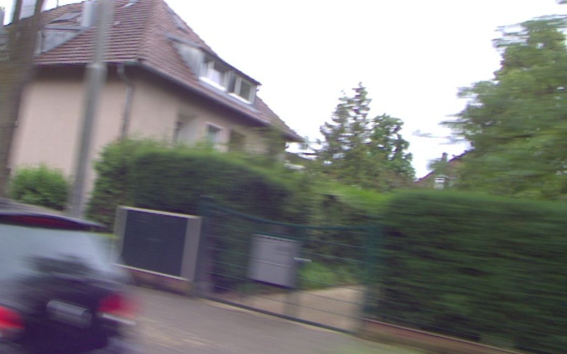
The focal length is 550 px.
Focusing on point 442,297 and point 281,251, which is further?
point 281,251

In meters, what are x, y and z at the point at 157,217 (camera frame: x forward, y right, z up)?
(9.68, -2.29, -0.70)

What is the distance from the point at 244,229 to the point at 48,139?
1256 centimetres

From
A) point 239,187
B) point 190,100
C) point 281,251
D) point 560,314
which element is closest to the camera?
point 560,314

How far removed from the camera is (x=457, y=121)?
1233cm

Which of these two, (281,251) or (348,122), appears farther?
(348,122)

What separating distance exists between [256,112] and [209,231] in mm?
16010

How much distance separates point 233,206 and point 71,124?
38.4ft

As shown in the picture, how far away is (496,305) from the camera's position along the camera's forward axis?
24.6 feet

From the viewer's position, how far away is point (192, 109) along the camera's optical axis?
2102 cm

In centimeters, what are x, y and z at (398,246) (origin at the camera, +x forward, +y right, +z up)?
(811, 161, -98)

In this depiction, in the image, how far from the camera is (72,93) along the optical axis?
1922cm

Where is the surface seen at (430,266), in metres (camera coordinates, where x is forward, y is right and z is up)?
(7.83, 2.00, -1.21)

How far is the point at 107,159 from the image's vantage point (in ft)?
55.4

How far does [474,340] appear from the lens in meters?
7.77

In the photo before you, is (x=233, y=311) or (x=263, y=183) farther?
(x=263, y=183)

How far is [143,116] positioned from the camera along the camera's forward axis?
18.4 metres

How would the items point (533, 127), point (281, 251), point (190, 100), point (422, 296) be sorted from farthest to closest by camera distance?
point (190, 100) > point (533, 127) > point (281, 251) > point (422, 296)

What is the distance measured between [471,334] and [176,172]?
18.5 ft

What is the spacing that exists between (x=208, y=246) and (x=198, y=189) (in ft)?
3.62

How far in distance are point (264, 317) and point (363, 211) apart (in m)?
9.08

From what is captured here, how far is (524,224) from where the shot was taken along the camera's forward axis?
7.52 meters

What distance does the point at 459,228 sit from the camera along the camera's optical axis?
776cm
